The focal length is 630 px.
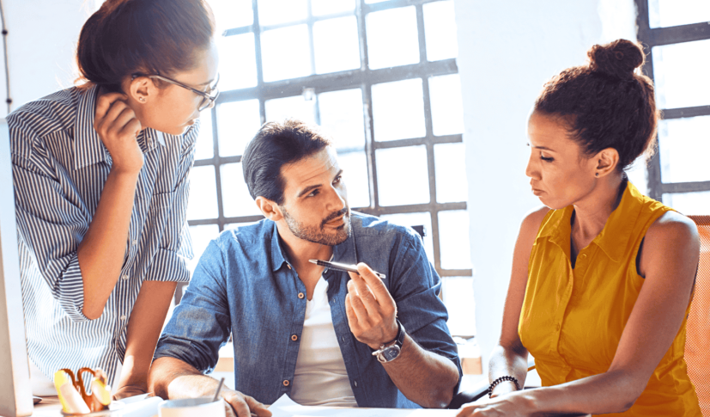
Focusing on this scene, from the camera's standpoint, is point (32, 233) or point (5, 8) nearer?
point (32, 233)

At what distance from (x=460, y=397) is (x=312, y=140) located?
0.82 meters

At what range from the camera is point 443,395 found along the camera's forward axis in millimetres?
1590

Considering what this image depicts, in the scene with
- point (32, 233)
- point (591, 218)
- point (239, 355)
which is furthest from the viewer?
point (239, 355)

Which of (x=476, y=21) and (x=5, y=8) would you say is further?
(x=5, y=8)

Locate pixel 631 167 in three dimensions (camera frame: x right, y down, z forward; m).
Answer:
(0.69, -0.10, 1.57)

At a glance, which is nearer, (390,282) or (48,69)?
(390,282)

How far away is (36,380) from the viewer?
1.61m

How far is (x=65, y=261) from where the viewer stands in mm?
1312

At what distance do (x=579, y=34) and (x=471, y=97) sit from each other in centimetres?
48

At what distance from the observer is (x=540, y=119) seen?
1457mm

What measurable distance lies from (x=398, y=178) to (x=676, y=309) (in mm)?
1966

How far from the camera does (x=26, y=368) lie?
899mm

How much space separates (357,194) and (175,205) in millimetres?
1690

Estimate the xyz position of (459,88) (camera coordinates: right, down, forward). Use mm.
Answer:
(500, -570, 2991)

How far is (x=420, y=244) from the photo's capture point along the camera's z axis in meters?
1.82

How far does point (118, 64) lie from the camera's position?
1.37 metres

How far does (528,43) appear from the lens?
99.4 inches

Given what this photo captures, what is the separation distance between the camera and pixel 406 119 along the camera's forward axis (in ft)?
10.2

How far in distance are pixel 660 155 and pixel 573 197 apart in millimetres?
1457

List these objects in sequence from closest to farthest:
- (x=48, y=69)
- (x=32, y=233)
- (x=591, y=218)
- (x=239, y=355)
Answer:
(x=32, y=233) → (x=591, y=218) → (x=239, y=355) → (x=48, y=69)

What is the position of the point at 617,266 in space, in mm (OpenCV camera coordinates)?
(581, 127, 1385)

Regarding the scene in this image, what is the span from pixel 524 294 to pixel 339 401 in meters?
0.57
